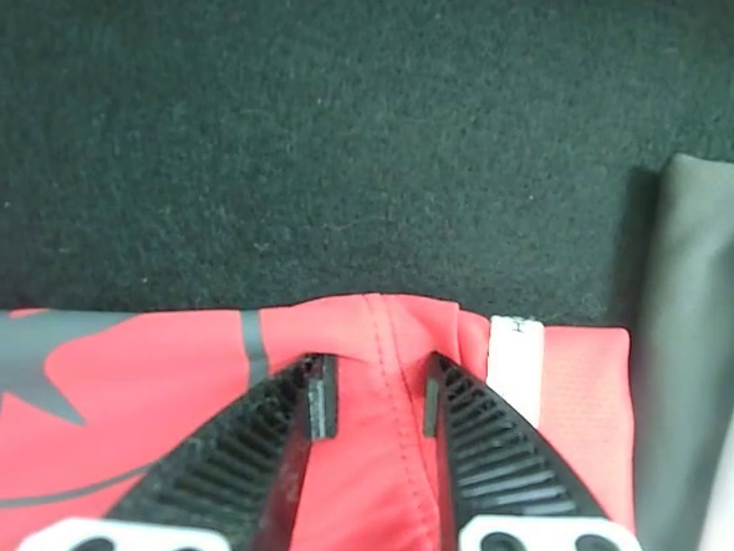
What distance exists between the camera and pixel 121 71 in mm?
121

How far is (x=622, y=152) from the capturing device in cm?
12.9

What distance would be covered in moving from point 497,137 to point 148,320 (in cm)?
8.6

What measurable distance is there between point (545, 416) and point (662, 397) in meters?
0.026

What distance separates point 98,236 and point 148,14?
0.049 metres

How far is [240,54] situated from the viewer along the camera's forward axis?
0.122 metres

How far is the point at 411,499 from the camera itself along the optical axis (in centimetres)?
12.3

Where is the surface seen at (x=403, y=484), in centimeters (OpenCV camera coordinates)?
(0.8, 4.5, 12.3)

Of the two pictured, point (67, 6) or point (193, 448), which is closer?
point (193, 448)

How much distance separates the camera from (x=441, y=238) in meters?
0.128

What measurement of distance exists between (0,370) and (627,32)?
0.504 feet

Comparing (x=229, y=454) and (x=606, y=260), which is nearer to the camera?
(x=229, y=454)

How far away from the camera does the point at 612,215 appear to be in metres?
0.130

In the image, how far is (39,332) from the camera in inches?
4.64

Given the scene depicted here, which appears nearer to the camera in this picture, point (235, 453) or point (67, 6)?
point (235, 453)

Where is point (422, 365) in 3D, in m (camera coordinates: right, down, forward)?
(0.012, 0.020, 0.124)

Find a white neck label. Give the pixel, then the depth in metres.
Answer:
(515,360), 0.122 metres

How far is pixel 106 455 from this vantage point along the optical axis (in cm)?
11.9
